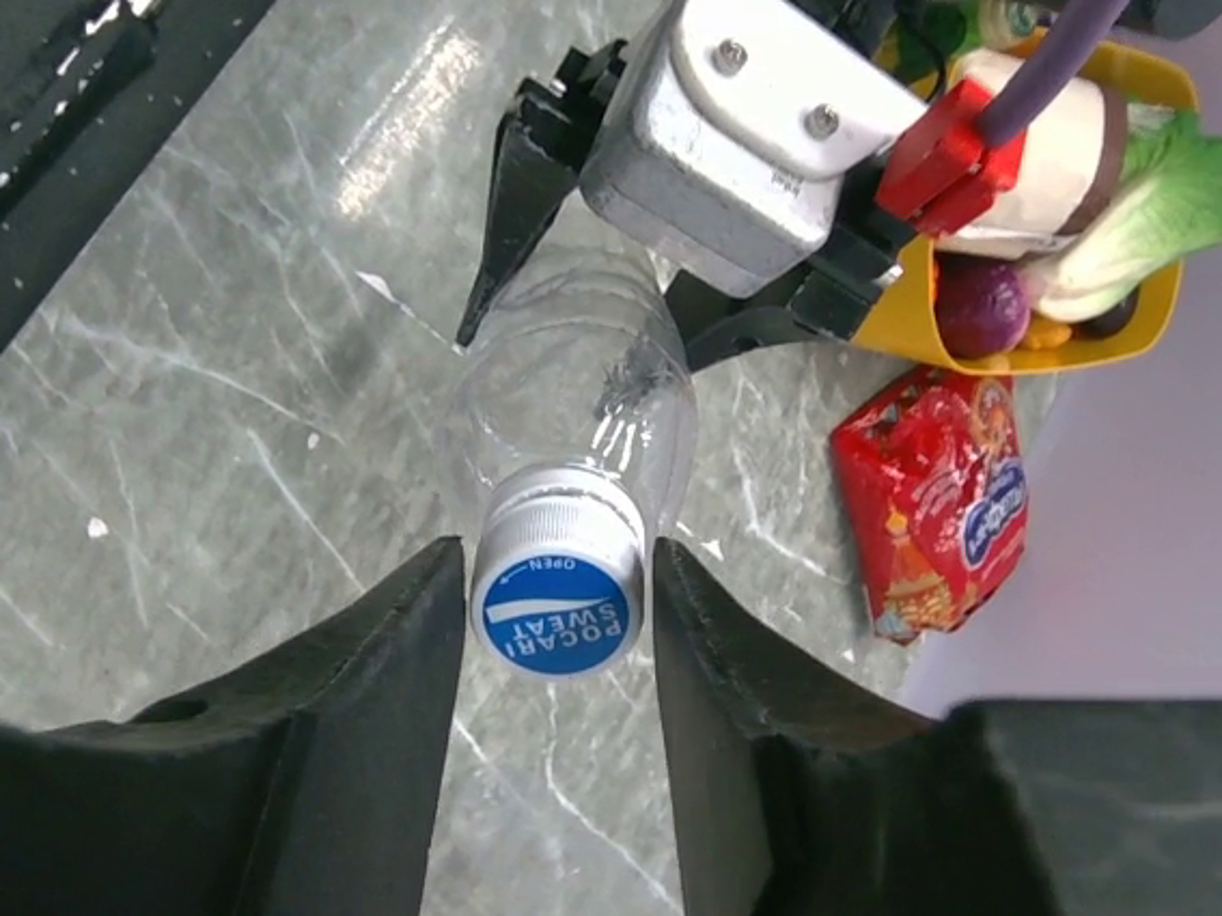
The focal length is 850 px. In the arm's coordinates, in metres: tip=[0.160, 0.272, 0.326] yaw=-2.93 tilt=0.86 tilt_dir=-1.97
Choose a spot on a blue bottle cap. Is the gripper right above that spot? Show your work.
Blue bottle cap: pixel (559, 600)
Where the gripper would land: (554, 559)
Offset right in the picture ≈ -0.005 m
Offset up in the picture ≈ -0.004 m
Picture right, in the arm's axes = (cos(yaw), sin(yaw)) = (cos(-2.93), sin(-2.93)) = (-0.978, -0.210)
Picture up, in the arm's axes = (-sin(yaw), cos(yaw)) = (0.210, -0.978)
Move = offset right · picture right + offset up · picture up = -0.005 · (-0.978, -0.210) + (-0.004) · (0.210, -0.978) = (0.004, 0.005) m
New position = tip + move = (0.160, 0.272) + (0.004, 0.005) = (0.164, 0.277) m
Length of the move = √(0.004² + 0.005²) = 0.006 m
Lined up (within 0.02 m)? 0.006 < 0.02, so yes
